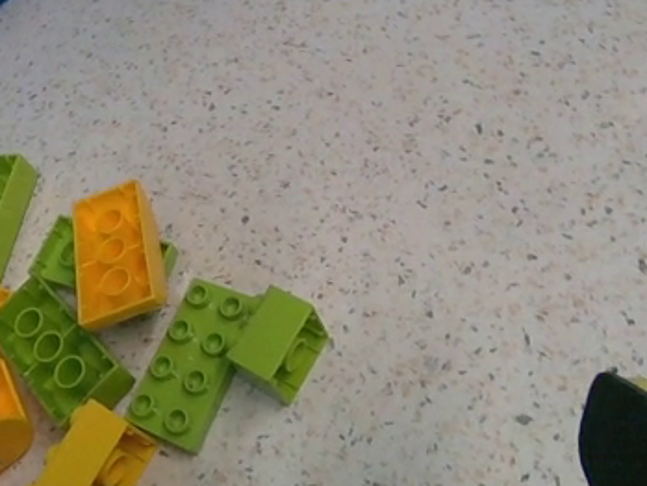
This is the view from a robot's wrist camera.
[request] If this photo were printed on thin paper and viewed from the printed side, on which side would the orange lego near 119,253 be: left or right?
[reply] Left.
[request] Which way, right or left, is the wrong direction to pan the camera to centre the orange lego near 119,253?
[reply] Right.
